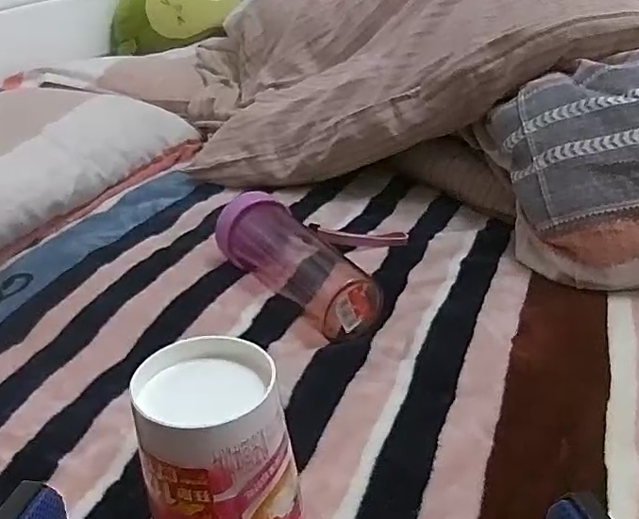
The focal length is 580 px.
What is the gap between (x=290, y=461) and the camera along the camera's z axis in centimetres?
22.1

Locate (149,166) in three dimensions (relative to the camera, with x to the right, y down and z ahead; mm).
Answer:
(-221, -125, 735)

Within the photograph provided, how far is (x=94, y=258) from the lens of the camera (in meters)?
0.54

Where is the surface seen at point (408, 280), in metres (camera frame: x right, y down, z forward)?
(0.078, 0.018, 0.505)

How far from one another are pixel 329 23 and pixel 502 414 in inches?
25.15

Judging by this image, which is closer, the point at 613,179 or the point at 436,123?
the point at 613,179

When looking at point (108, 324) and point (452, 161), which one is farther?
point (452, 161)

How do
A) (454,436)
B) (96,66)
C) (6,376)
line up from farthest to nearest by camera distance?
(96,66)
(6,376)
(454,436)

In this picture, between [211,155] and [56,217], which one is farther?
[211,155]

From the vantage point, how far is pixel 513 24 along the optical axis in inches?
21.92

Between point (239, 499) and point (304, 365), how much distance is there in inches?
7.94

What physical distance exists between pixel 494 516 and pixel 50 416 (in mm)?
286

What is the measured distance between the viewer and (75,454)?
0.32 m

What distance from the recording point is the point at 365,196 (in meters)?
0.69

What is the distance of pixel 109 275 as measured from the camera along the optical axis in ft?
1.68

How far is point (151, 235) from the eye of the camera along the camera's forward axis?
0.59 m

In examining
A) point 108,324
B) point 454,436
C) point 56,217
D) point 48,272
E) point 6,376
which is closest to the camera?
point 454,436

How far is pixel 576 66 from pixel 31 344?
0.57 metres

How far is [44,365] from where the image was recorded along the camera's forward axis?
0.40m

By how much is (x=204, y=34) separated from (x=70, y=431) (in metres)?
1.10

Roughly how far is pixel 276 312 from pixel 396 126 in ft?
0.91

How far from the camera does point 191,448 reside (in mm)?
188

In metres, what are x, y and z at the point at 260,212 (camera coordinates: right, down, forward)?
(-0.052, -0.041, 0.509)
